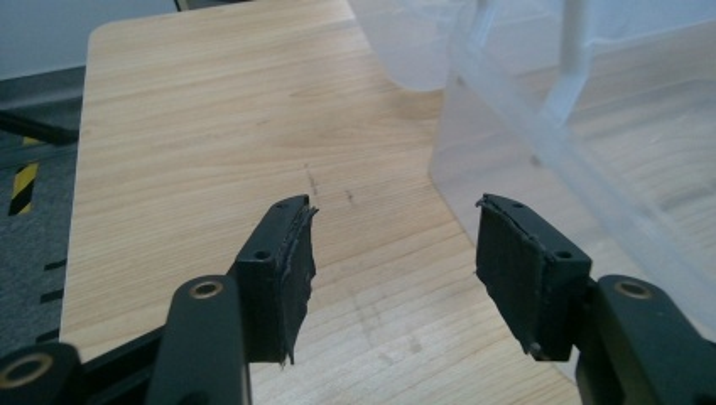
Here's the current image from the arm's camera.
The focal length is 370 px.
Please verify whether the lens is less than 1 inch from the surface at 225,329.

nope

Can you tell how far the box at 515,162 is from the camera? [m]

0.170 meters

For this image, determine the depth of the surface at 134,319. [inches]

7.5 inches

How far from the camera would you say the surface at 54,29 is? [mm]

1111 millimeters

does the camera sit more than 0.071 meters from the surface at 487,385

yep

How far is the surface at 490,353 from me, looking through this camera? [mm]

183 millimeters

